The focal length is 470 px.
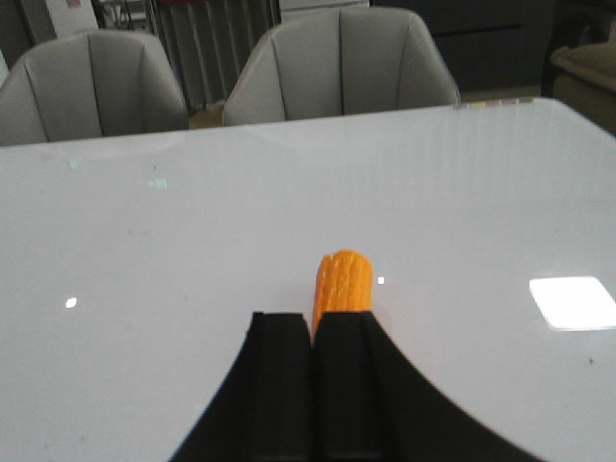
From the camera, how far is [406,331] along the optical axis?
0.37 meters

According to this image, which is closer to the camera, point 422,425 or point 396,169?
point 422,425

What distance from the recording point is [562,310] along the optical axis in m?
0.37

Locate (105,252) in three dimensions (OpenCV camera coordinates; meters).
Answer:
(-0.223, 0.037, 0.532)

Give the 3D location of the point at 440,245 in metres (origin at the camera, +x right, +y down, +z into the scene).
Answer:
(0.135, 0.026, 0.472)

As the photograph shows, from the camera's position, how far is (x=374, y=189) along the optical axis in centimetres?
60.2

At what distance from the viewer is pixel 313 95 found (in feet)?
3.43

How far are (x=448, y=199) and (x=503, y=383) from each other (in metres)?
0.28

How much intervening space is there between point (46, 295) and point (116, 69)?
0.85m

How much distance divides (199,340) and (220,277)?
88 mm

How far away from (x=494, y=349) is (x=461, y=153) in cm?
39.2

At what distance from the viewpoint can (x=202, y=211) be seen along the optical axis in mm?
600

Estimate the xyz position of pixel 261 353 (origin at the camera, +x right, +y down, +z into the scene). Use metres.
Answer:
(-0.009, 0.028, 0.099)

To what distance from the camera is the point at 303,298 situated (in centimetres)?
42.1

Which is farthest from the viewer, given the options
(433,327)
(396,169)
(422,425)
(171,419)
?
(396,169)

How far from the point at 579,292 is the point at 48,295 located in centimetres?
48.1

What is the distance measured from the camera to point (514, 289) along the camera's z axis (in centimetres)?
40.2

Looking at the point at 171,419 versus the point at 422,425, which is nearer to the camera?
the point at 422,425

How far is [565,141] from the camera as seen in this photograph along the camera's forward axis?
672 mm

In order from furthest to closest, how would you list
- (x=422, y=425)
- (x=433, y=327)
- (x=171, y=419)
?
(x=433, y=327)
(x=171, y=419)
(x=422, y=425)

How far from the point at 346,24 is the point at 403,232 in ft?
2.22

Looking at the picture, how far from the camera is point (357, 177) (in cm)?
64.2

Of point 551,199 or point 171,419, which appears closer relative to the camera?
point 171,419
